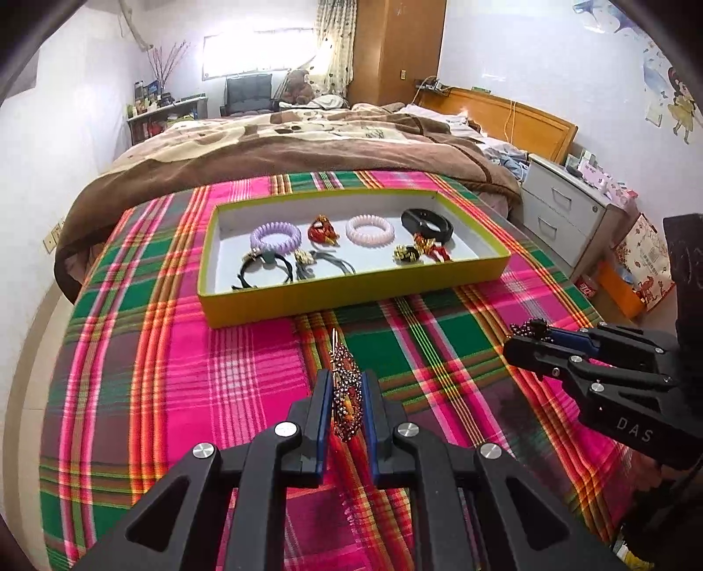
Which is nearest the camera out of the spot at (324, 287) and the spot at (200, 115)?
spot at (324, 287)

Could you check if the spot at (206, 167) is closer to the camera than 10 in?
no

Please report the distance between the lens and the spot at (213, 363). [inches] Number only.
6.4

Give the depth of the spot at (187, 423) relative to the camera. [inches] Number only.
5.2

